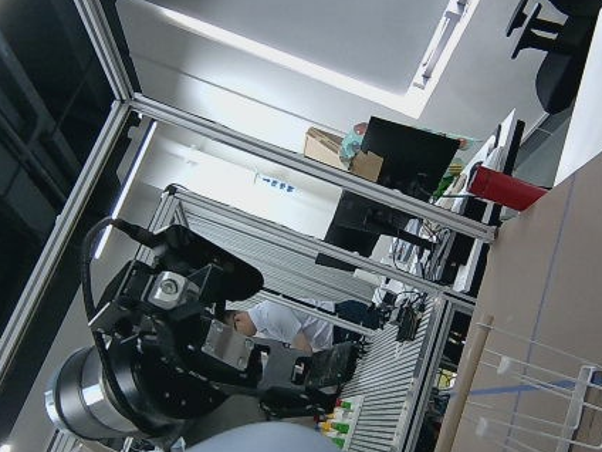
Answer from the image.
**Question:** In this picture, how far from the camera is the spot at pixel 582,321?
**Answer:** 89.8 centimeters

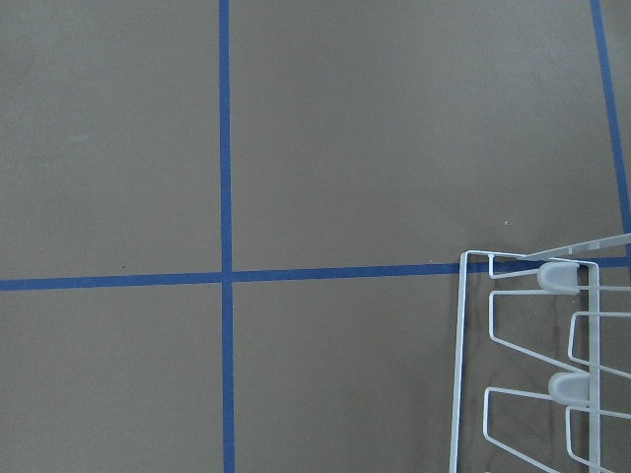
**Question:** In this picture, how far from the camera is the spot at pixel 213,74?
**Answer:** 46.9 centimeters

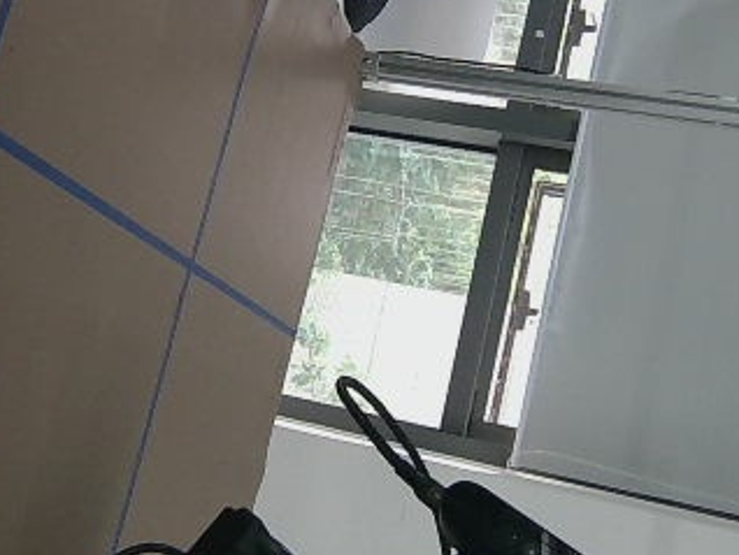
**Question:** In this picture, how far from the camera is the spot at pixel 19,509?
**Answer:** 82.5 centimeters

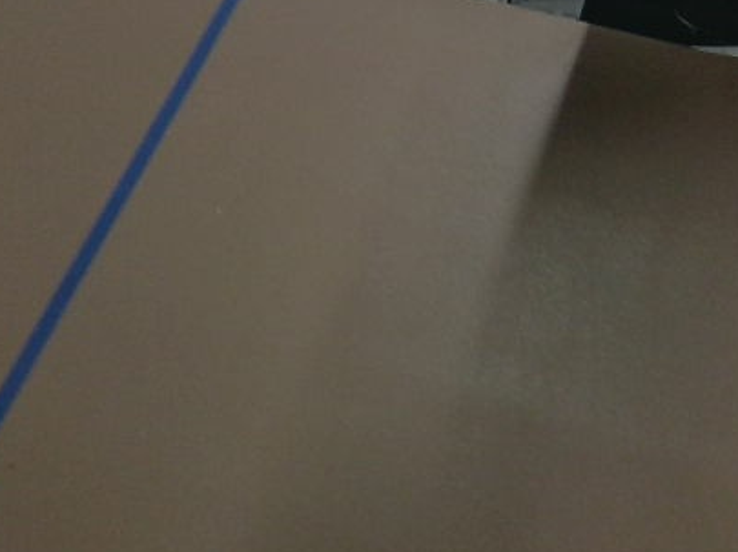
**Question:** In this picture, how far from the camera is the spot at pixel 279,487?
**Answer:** 40.5 centimeters

